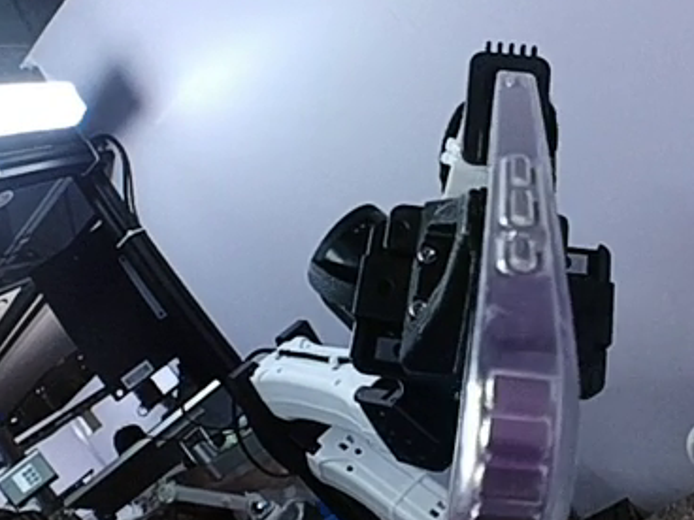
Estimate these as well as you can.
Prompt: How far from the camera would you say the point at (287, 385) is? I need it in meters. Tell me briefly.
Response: About 0.523 m.

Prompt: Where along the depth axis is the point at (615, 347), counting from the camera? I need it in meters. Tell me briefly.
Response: I'd estimate 0.630 m.

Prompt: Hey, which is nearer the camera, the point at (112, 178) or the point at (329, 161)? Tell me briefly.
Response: Should be the point at (329, 161).

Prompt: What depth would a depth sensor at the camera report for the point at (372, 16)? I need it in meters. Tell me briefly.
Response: Roughly 0.624 m.

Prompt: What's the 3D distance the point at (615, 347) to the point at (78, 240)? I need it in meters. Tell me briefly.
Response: About 0.735 m apart.

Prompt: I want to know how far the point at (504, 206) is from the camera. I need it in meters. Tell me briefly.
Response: Its depth is about 0.090 m.

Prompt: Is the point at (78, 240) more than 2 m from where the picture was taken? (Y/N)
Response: N

